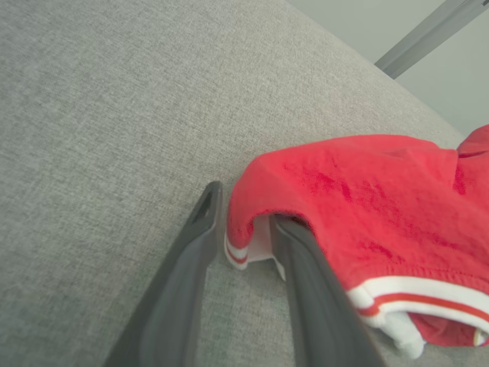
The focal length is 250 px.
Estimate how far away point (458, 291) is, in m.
0.105
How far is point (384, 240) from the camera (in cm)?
11.3
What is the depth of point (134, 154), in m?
0.116
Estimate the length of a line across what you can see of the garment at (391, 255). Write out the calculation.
True size ~ 11.7 cm
Edge pixels: (391, 135), (391, 337)
Apparent size = 337 - 135 = 202 px
